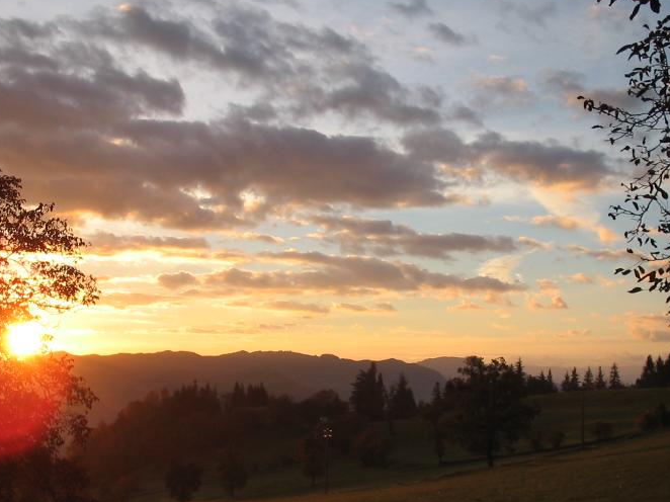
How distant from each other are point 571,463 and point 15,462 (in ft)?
158

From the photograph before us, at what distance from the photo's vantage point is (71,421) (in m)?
17.7

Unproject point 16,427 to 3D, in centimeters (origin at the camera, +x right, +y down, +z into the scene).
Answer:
(-824, 458, 1696)

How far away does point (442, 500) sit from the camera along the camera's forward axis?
39880 mm

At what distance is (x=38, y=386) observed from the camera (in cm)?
1751

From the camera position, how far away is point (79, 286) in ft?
60.0

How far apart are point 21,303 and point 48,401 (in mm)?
2691

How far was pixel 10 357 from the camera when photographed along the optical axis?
17155mm

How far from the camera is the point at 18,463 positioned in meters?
17.6

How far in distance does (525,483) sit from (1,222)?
37139 millimetres

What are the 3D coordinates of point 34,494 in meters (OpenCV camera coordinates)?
(-8.21, 6.67, 17.84)

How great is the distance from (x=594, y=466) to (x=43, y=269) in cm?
4233

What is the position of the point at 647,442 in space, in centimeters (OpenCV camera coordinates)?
(3258, 2001, 6756)

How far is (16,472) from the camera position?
1758 centimetres

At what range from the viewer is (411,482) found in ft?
226

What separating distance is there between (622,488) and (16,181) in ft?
105

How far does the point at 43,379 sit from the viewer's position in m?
17.5
